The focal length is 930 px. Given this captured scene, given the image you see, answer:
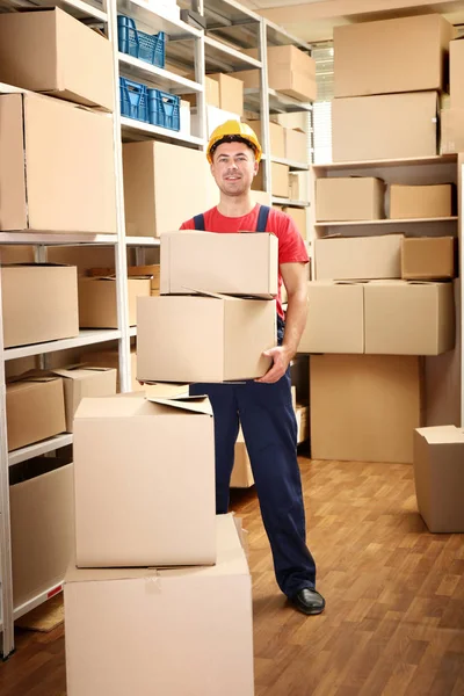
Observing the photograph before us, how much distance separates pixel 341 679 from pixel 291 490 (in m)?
0.62

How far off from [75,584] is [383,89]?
3.77m

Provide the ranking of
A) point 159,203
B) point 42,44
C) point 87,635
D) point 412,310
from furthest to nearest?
point 412,310, point 159,203, point 42,44, point 87,635

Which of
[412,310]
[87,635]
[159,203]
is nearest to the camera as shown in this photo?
[87,635]

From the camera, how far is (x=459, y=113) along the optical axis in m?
4.84

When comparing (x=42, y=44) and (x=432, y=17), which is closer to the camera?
(x=42, y=44)

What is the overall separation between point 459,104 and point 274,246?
283 centimetres

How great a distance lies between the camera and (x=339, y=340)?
195 inches

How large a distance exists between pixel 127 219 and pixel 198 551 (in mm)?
1841

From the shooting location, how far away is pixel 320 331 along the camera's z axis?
16.4ft

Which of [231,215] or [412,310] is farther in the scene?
[412,310]

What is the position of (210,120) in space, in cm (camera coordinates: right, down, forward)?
(-10, -103, 420)

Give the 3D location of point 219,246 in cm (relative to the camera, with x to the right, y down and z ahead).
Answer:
(-3, -26, 240)

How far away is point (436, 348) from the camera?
480cm

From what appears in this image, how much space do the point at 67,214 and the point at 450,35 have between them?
320 centimetres

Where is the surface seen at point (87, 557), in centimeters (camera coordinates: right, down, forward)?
(-34, 49, 217)

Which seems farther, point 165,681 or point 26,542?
point 26,542

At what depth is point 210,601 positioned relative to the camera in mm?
2117

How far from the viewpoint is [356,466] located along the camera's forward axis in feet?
16.5

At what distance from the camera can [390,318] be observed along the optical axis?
488 cm

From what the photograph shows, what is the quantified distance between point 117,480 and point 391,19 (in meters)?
3.87

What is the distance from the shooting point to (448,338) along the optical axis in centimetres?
501

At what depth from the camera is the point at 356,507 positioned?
13.8 ft
